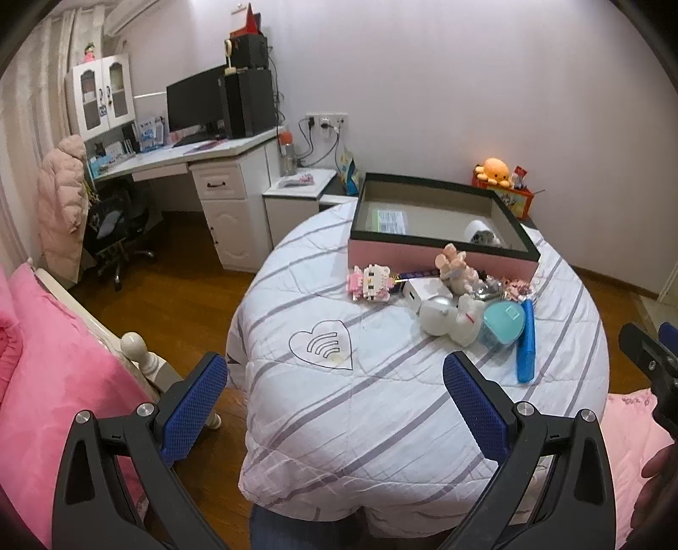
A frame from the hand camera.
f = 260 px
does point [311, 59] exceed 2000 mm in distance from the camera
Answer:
nope
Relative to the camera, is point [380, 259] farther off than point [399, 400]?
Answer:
yep
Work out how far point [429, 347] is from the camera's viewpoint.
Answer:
approx. 255 mm
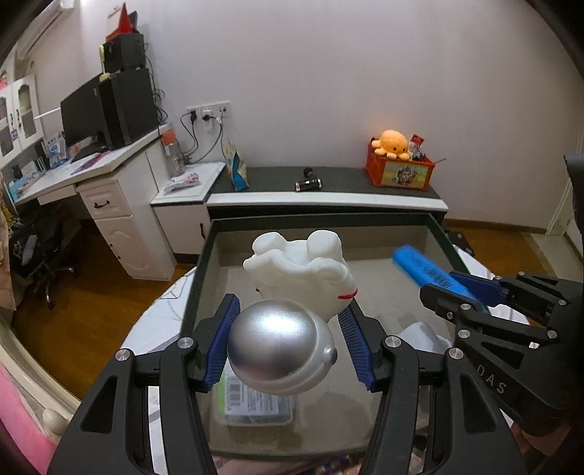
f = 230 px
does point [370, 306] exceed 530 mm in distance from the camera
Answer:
nope
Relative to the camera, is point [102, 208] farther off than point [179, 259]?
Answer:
nope
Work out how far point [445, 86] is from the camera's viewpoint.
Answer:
approx. 788 mm
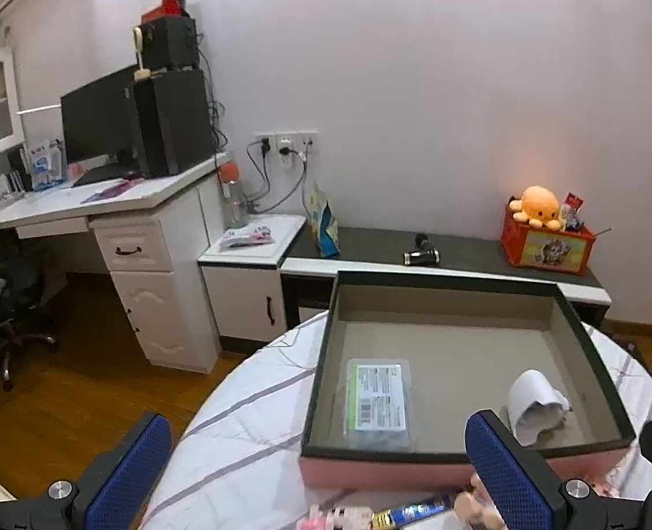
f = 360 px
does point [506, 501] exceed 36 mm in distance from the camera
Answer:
yep
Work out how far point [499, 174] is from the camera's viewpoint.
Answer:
approx. 1215 mm
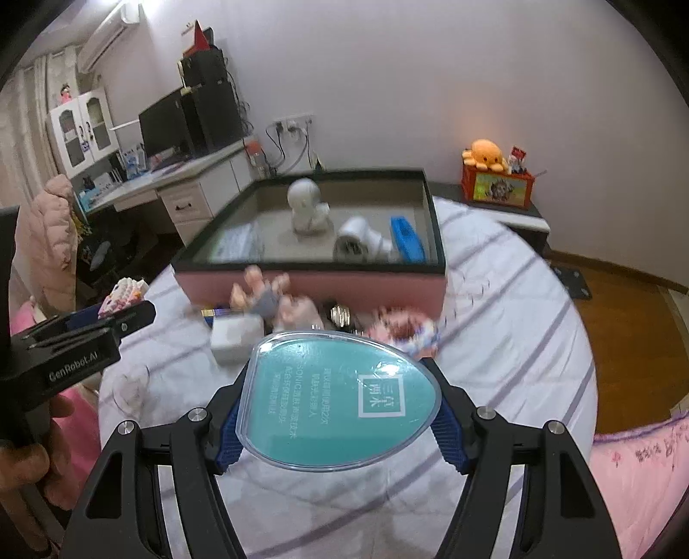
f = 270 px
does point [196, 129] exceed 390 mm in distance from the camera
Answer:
yep
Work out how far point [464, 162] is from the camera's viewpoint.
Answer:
approx. 942 mm
